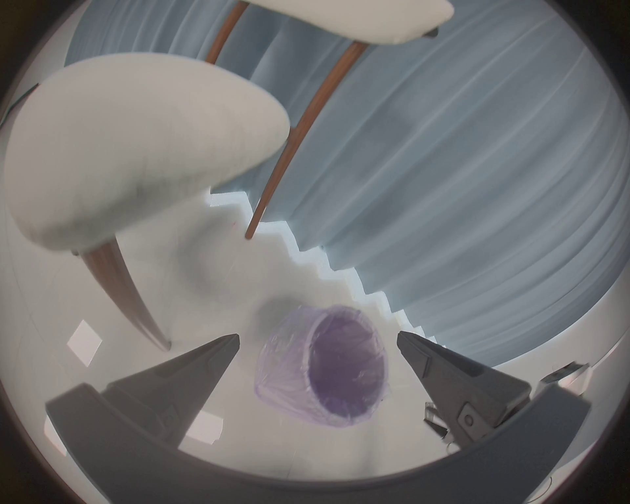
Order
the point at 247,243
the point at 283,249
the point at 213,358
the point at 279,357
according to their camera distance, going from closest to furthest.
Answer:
1. the point at 213,358
2. the point at 279,357
3. the point at 247,243
4. the point at 283,249

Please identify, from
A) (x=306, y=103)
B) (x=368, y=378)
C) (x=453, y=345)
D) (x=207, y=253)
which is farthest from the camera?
(x=453, y=345)

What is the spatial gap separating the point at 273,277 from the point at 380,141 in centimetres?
51.5

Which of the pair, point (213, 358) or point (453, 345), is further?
point (453, 345)

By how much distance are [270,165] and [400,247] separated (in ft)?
1.815

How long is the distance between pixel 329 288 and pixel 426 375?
0.643 m

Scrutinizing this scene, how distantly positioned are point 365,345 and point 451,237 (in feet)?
1.503

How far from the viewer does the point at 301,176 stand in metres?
0.506

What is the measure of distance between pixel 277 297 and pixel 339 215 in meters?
0.324

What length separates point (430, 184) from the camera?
1.308 feet

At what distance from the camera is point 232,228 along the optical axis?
558mm

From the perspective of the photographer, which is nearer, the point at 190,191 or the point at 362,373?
the point at 190,191

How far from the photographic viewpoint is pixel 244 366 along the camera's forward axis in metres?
0.367

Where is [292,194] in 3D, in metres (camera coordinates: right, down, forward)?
(-0.079, -0.201, 0.564)

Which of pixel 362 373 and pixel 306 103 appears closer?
pixel 362 373

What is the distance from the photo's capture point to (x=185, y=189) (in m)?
0.077

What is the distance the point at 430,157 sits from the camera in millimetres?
389

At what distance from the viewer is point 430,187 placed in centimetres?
39.9

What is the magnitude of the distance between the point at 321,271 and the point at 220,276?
0.398m

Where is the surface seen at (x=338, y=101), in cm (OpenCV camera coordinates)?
(5.5, -35.8, 31.8)

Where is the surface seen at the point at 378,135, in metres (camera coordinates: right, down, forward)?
(0.164, -0.306, 0.373)

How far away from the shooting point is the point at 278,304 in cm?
51.7

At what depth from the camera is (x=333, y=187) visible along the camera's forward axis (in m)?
0.495
